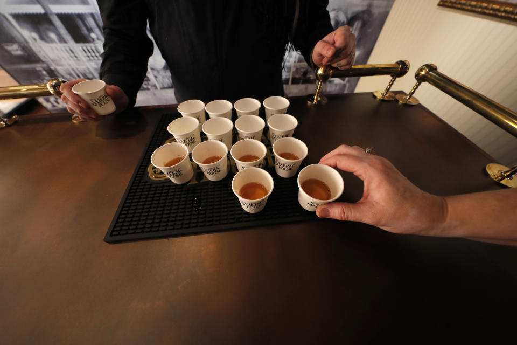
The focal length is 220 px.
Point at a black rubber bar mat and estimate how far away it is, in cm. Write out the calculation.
Position in the image: (196, 200)
Endpoints: (120, 204), (314, 213)
Apparent size = √((314 - 120)² + (213 - 204)²) = 194 px
True size ≈ 28.5 cm
Depth = focal length · true size / apparent size = 220 · 28.5 / 194 = 32.3 cm
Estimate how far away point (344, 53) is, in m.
0.412
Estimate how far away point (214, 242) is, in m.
0.290
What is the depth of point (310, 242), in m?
0.289
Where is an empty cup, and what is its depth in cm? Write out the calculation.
Position in the image: (186, 131)
Endpoints: (174, 120), (198, 143)
Apparent size = √((198 - 174)² + (143 - 120)²) = 33 px
True size ≈ 6.1 cm
Depth = focal length · true size / apparent size = 220 · 6.1 / 33 = 40.7 cm
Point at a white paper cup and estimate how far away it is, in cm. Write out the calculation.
Position in the image: (248, 179)
Endpoints: (252, 167), (252, 213)
Apparent size = 213 - 167 = 46 px
True size ≈ 6.8 cm
Depth = focal length · true size / apparent size = 220 · 6.8 / 46 = 32.5 cm
